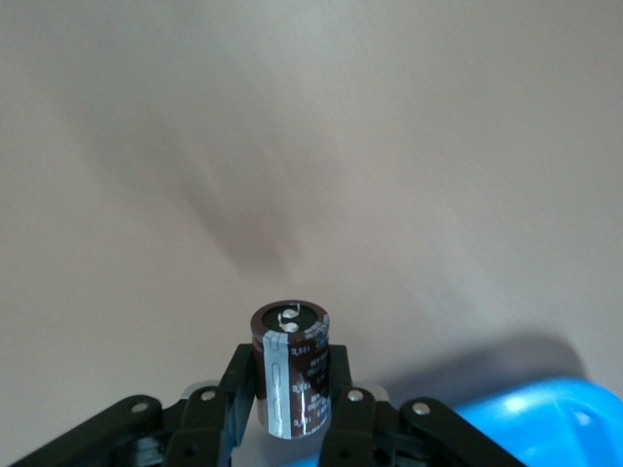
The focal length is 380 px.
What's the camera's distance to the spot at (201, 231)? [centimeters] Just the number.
23.0
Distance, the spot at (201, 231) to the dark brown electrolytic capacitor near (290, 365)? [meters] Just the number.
0.123
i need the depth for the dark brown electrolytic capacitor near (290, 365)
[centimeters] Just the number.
13.6
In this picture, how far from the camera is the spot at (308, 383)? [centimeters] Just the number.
14.0
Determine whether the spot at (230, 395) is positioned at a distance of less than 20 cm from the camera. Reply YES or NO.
YES.
